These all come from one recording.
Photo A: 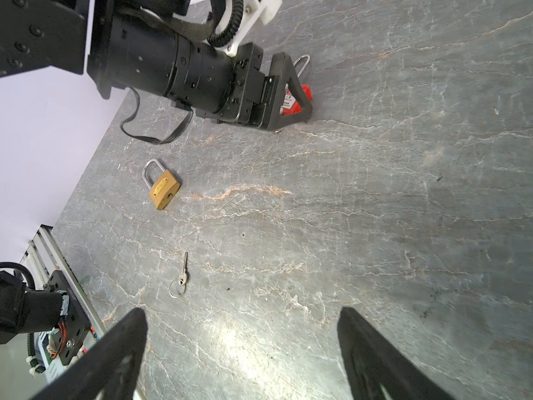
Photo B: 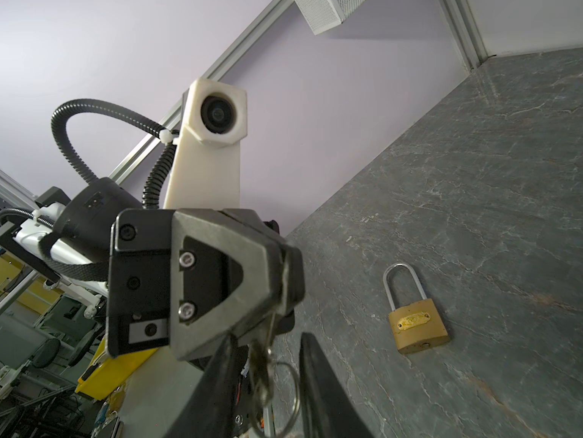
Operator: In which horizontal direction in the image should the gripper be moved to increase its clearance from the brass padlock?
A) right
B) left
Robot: B) left
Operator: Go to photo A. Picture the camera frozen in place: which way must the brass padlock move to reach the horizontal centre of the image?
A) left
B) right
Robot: B) right
